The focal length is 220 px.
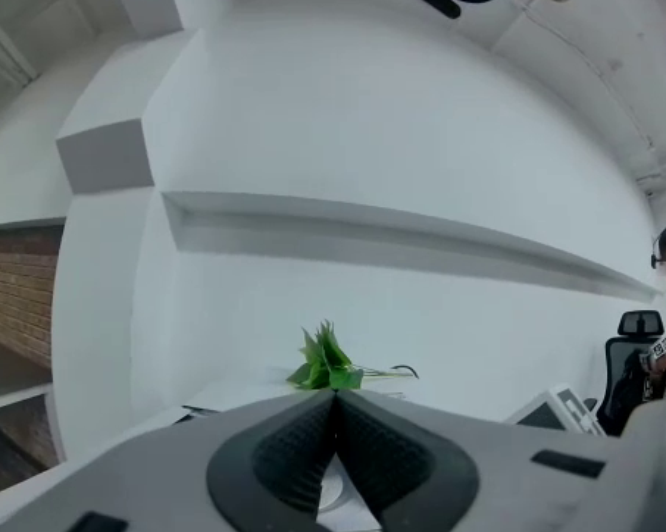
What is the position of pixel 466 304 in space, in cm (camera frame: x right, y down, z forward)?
(54.8, 15.3, 81.5)

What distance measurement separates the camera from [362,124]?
2.324ft

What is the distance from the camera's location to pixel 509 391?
2.519ft

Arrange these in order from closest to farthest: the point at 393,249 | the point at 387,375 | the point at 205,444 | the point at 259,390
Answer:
the point at 205,444 < the point at 259,390 < the point at 387,375 < the point at 393,249

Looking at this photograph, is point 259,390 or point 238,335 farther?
point 238,335

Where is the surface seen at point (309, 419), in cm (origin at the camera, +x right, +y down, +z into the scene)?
(-1.0, 6.5, 8.1)

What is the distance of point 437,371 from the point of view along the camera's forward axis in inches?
29.27

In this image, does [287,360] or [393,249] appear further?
[393,249]

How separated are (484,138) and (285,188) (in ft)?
2.909

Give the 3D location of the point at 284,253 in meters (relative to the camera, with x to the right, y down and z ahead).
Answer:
(-0.167, -0.044, 0.753)

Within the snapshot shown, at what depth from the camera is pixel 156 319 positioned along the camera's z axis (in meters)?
0.575

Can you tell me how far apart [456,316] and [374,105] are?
2.878 ft

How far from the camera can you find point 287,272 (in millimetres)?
741

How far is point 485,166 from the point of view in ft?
2.505

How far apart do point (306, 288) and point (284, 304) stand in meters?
0.092

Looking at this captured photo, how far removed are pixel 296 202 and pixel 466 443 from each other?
677 millimetres

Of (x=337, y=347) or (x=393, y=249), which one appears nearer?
(x=337, y=347)

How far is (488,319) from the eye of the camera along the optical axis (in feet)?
2.684

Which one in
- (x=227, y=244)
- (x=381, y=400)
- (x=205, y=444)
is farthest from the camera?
(x=227, y=244)

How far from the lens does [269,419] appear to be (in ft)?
0.239

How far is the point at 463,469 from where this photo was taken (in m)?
0.040

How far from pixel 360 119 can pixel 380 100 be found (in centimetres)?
15.2

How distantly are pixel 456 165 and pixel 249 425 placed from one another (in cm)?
93.7
